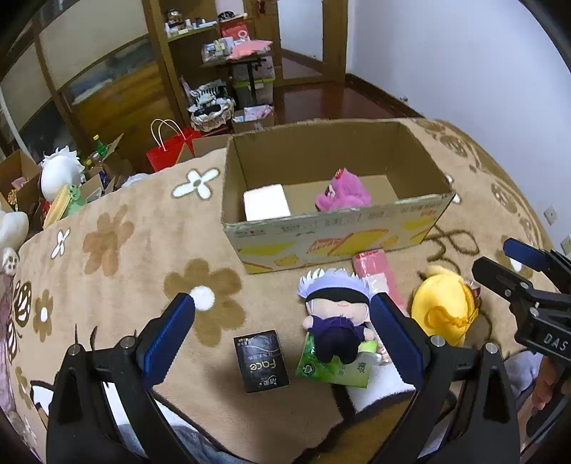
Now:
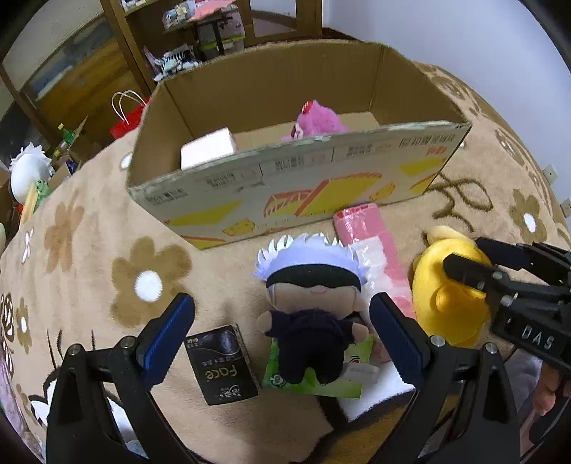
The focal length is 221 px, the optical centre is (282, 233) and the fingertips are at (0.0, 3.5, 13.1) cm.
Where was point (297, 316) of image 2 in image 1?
[328, 320]
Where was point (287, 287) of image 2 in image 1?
[322, 301]
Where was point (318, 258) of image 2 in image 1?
[343, 284]
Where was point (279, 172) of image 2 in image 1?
[325, 226]
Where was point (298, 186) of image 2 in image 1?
[334, 235]
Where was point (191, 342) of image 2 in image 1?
[241, 341]
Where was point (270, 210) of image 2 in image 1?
[312, 249]
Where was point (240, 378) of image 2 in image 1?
[278, 370]
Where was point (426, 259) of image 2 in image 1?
[422, 288]
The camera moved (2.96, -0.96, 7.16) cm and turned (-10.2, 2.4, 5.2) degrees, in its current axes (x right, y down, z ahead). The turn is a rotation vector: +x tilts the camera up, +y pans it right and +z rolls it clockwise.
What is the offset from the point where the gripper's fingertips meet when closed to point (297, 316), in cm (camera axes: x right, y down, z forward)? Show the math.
Match in image 1: (328, 320)
Lens distortion: too large to triangulate
Depth ≈ 12.2 cm
Right of the camera ≈ 0.9 cm
Down from the camera ≈ 4.8 cm
Offset = (right, down, depth) − fingertips = (0.9, 4.8, 12.2) − (0.0, 3.5, 13.1) = (0.9, 1.3, -0.9) cm
Between the fingers? maybe
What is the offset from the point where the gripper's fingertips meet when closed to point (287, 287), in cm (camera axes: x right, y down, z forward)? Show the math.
Match in image 1: (322, 301)
Lens distortion: too large to triangulate
Depth ≈ 13.5 cm
Right of the camera = (x − centre x) × depth / focal length = (287 − 282) × 13.5 / 221 = 0.3 cm
Down from the camera = (y − centre y) × depth / focal length = (287 − 233) × 13.5 / 221 = 3.3 cm
Offset = (right, down, depth) − fingertips = (0.3, 3.3, 13.5) − (0.0, 3.5, 13.1) = (0.3, -0.2, 0.4) cm
Between the fingers? yes
